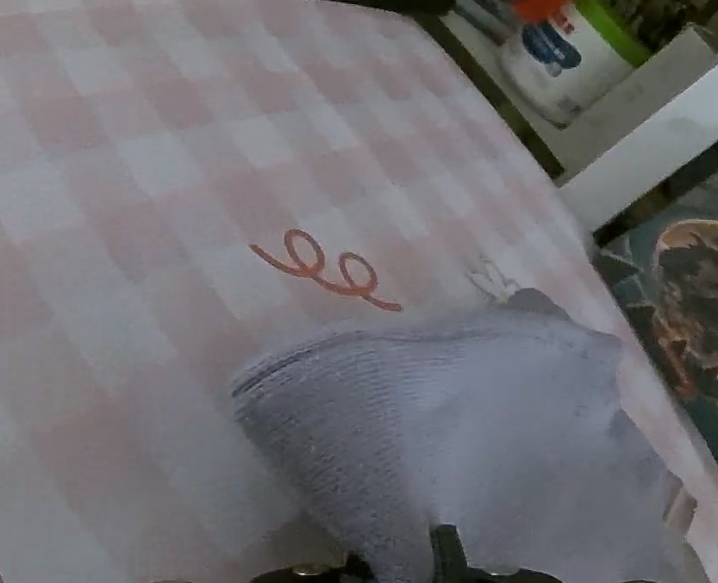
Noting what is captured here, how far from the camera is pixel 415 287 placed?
0.269 metres

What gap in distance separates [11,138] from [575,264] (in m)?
0.321

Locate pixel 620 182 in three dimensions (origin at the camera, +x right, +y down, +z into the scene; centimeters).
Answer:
(17.4, -7.8, 40.8)

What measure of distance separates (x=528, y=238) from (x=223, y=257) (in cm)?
20.9

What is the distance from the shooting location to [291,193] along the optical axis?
0.254 m

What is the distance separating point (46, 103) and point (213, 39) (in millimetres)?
104

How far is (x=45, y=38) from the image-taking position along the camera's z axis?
8.53 inches

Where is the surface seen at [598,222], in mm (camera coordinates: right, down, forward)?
(162, -50, 419)

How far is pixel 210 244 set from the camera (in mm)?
212

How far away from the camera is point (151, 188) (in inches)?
8.27

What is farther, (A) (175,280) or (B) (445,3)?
(B) (445,3)

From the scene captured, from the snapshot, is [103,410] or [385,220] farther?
[385,220]

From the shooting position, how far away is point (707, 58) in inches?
16.09

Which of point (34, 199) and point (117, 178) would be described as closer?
point (34, 199)

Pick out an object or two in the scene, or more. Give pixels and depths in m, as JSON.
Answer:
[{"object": "pink checked counter", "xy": [66, 180], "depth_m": 0.189}]

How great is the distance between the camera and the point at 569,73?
47.1 centimetres

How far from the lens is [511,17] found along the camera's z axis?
19.59 inches

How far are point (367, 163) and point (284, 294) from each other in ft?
0.342
